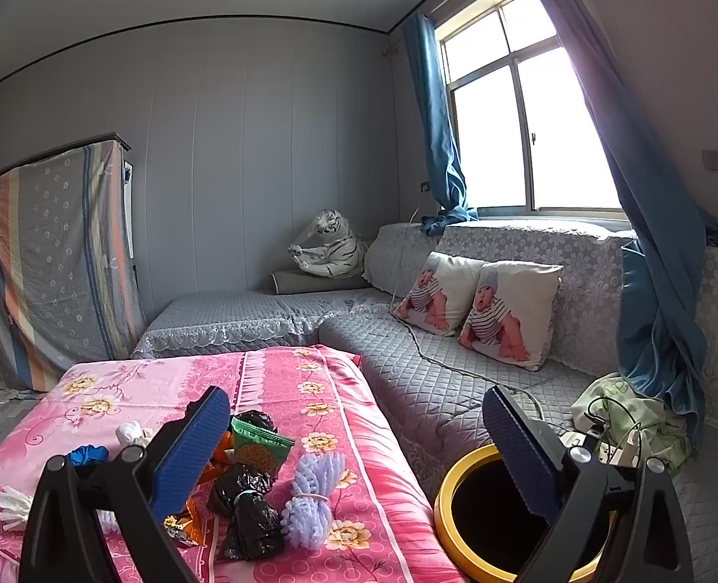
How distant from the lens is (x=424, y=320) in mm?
1360

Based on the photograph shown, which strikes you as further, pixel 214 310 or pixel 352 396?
pixel 214 310

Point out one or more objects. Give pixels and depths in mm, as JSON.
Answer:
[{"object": "yellow-rimmed round bin", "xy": [447, 498], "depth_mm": 314}]

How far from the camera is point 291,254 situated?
2.243 meters

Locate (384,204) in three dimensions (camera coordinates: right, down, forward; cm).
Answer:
(22.8, -77.9, 272.4)

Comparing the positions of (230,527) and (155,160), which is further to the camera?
(155,160)

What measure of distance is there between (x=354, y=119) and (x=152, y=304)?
231.0 cm

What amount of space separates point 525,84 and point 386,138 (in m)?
1.425

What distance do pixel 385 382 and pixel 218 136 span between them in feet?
7.390

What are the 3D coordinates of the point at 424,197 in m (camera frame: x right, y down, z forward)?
(0.525, -0.761, 2.413)

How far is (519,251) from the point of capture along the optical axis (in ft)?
4.039

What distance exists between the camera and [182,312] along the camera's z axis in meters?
1.678

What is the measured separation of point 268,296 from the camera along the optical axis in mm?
2129

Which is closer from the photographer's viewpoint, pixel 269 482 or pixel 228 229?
pixel 269 482

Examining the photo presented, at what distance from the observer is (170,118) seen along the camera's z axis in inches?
74.48

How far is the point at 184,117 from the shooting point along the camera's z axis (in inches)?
76.44

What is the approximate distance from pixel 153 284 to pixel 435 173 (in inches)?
87.72

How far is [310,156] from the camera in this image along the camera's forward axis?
240.7 centimetres
